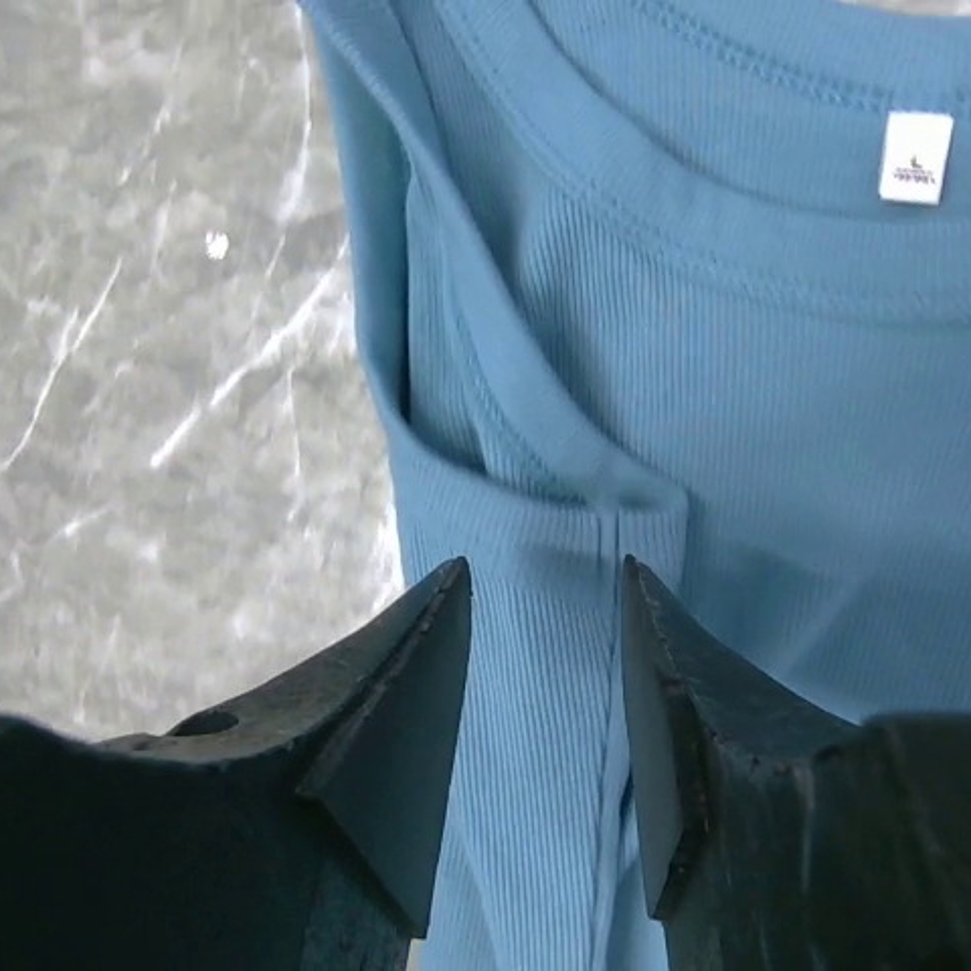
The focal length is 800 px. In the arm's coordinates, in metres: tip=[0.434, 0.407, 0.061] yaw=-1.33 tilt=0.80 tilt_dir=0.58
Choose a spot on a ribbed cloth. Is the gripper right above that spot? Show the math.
Ribbed cloth: pixel (893, 433)
Spot straight below the gripper: (577, 557)
Gap right in the picture ~ 0.062 m
Gap up in the picture ~ 0.025 m
Picture right, in the arm's axes = (cos(yaw), sin(yaw)) = (cos(-1.33), sin(-1.33)) = (0.238, -0.971)
Picture up, in the arm's axes = (-sin(yaw), cos(yaw)) = (0.971, 0.238)
Move = gap right * picture right + gap up * picture up = 0.062 * (0.238, -0.971) + 0.025 * (0.971, 0.238) = (0.039, -0.054) m
Target = tip + move = (0.434, 0.407) + (0.039, -0.054) = (0.473, 0.353) m
Length of the move = sqrt(0.039**2 + (-0.054)**2) = 0.067 m
Lined up (within 0.02 m)? 0.067 >= 0.02, so no
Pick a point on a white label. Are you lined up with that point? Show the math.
White label: pixel (915, 146)
Spot straight below the gripper: (577, 557)
Gap right in the picture ~ 0.063 m
Gap up in the picture ~ 0.082 m
Picture right, in the arm's axes = (cos(yaw), sin(yaw)) = (cos(-1.33), sin(-1.33)) = (0.238, -0.971)
Picture up, in the arm's axes = (-sin(yaw), cos(yaw)) = (0.971, 0.238)
Move = gap right * picture right + gap up * picture up = 0.063 * (0.238, -0.971) + 0.082 * (0.971, 0.238) = (0.095, -0.042) m
Target = tip + move = (0.434, 0.407) + (0.095, -0.042) = (0.529, 0.365) m
Length of the move = sqrt(0.095**2 + (-0.042)**2) = 0.104 m
Lined up (within 0.02 m)? 0.104 >= 0.02, so no
